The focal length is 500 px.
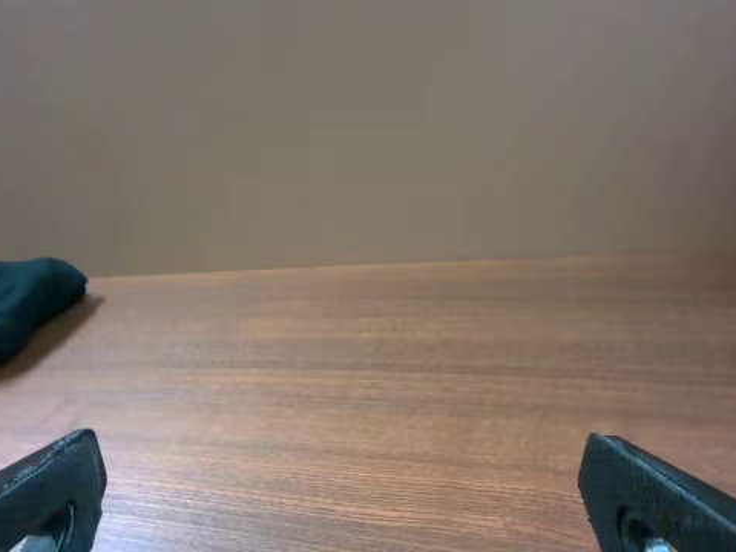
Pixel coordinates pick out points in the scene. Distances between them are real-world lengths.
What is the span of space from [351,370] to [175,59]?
0.426 metres

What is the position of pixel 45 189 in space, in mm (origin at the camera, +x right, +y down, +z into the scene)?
(-472, -127, 708)

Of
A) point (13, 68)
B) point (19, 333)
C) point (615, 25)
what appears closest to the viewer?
point (615, 25)

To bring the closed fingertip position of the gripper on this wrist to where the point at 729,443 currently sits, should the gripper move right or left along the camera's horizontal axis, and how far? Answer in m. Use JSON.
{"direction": "right", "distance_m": 0.232}

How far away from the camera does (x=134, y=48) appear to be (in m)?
0.585

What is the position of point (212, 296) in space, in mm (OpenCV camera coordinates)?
(-201, 27, 635)

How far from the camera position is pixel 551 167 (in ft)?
1.817

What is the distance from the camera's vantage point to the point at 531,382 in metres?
0.400

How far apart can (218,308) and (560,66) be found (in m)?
0.463

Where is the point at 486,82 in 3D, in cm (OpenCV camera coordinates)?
(12.5, -20.5, 52.6)

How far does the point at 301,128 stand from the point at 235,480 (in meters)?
0.403

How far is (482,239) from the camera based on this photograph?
61.0 cm

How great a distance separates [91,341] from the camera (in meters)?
0.571

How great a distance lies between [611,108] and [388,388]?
0.366m

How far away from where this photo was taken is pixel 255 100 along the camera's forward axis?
0.586 meters

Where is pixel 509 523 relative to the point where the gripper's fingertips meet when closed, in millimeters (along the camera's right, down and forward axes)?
(85, 109, 194)

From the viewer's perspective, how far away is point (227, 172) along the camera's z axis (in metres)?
0.637

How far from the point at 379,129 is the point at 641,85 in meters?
0.271

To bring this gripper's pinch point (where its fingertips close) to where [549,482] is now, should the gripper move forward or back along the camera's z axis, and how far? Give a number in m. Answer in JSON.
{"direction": "forward", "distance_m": 0.217}

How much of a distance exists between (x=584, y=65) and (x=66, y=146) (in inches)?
25.75

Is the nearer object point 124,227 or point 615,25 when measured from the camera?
point 615,25

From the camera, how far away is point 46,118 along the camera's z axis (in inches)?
25.71

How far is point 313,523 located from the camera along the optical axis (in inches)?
12.08

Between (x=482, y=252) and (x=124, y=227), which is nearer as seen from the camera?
(x=482, y=252)

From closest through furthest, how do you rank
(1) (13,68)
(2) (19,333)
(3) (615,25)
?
(3) (615,25) → (2) (19,333) → (1) (13,68)

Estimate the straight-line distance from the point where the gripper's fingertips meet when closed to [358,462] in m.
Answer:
0.271
